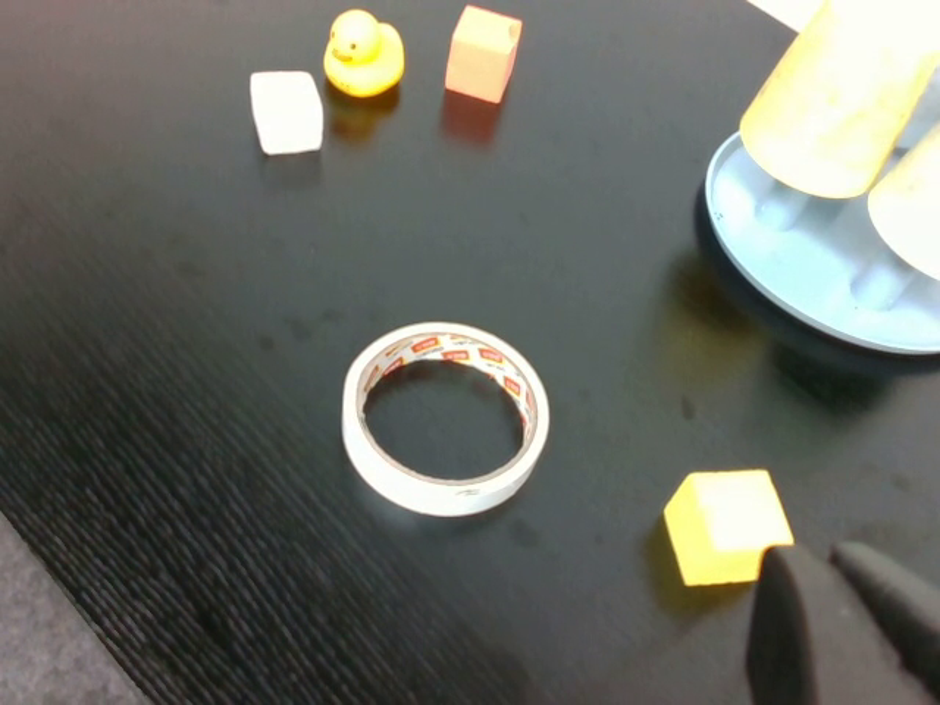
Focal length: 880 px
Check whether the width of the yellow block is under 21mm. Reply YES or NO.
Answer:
NO
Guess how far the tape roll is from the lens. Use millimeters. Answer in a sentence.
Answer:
Seen from the camera, the tape roll lies at a depth of 387mm.
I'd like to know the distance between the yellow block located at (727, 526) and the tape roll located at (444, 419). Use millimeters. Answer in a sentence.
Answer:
Measured point to point, the yellow block and the tape roll are 124mm apart.
